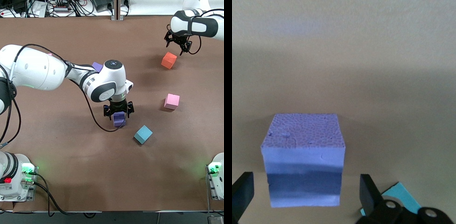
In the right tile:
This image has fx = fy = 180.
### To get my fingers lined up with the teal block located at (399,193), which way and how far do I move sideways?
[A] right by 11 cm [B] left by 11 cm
A

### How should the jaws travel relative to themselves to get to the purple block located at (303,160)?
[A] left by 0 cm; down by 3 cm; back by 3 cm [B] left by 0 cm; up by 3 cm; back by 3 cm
B

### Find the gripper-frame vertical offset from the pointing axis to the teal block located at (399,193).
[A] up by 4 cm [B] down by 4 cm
B

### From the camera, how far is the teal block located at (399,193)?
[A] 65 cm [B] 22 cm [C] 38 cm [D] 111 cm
B

